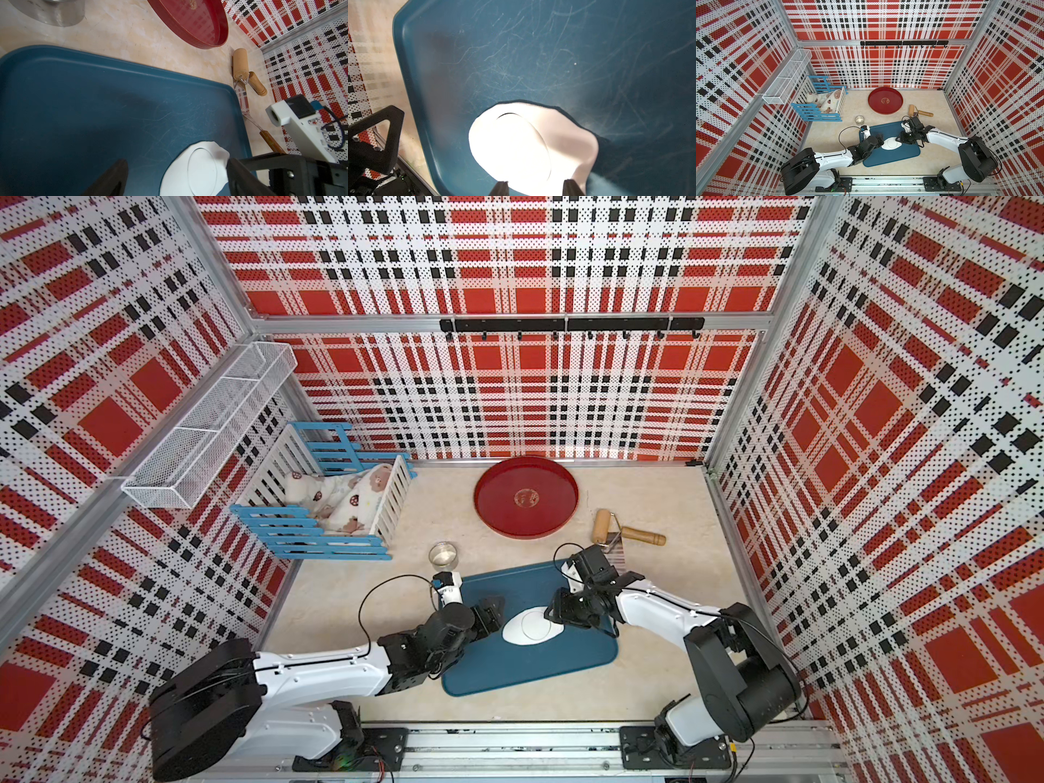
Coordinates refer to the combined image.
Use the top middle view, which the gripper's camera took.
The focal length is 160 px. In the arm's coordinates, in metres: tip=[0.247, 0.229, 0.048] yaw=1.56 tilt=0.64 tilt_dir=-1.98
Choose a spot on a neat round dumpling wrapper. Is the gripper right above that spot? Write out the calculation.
Neat round dumpling wrapper: at (521, 149)
Spot straight below the gripper: (557, 165)
Gap right in the picture ~ -0.035 m
Gap up in the picture ~ 0.002 m
Picture right, in the arm's axes = (cos(yaw), sin(yaw)) = (cos(1.56), sin(1.56)) = (0.011, 1.000)
Picture up, in the arm's axes = (-sin(yaw), cos(yaw)) = (-1.000, 0.011)
Move = gap right * picture right + gap up * picture up = -0.035 * (0.011, 1.000) + 0.002 * (-1.000, 0.011) = (-0.002, -0.035) m
Target = tip + move = (0.247, 0.229) + (-0.002, -0.035) = (0.245, 0.194) m
Distance to move = sqrt((-0.002)**2 + (-0.035)**2) = 0.035 m
Lined up (within 0.02 m)? 0.035 >= 0.02, so no
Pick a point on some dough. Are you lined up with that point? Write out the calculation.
Dough: at (587, 149)
Spot straight below the gripper: (557, 165)
Gap right in the picture ~ 0.021 m
Gap up in the picture ~ 0.018 m
Picture right, in the arm's axes = (cos(yaw), sin(yaw)) = (cos(1.56), sin(1.56)) = (0.011, 1.000)
Picture up, in the arm's axes = (-sin(yaw), cos(yaw)) = (-1.000, 0.011)
Move = gap right * picture right + gap up * picture up = 0.021 * (0.011, 1.000) + 0.018 * (-1.000, 0.011) = (-0.018, 0.021) m
Target = tip + move = (0.247, 0.229) + (-0.018, 0.021) = (0.229, 0.250) m
Distance to move = sqrt((-0.018)**2 + 0.021**2) = 0.028 m
Lined up (within 0.02 m)? 0.028 >= 0.02, so no
